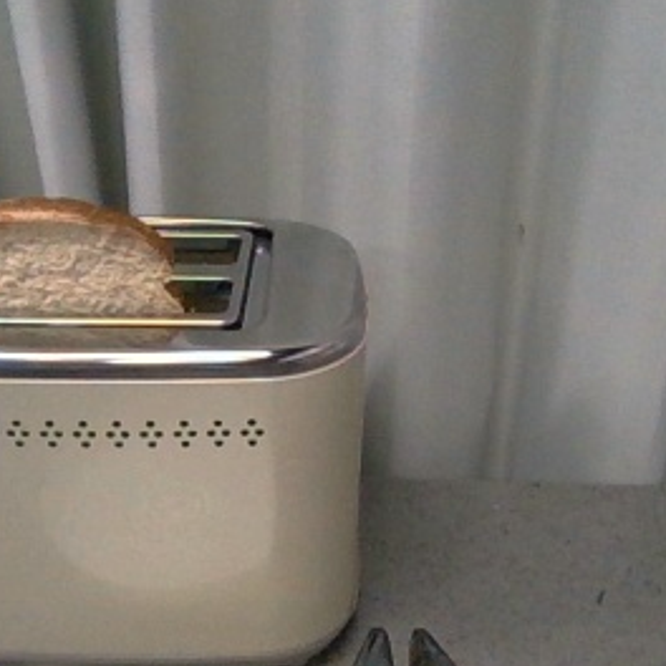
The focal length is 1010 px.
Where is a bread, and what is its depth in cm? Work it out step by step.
Location: (31, 256)
Edge pixels: (63, 200), (63, 316)
Size in the image = 316 - 200 = 116 px
Real size ~ 4.9 cm
Depth = focal length * real size / size in the image = 1010 * 4.9 / 116 = 42.7 cm
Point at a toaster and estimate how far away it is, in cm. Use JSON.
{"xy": [61, 495], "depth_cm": 42.2}
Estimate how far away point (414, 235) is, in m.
0.569
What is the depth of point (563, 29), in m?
0.541
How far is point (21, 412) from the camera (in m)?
0.400
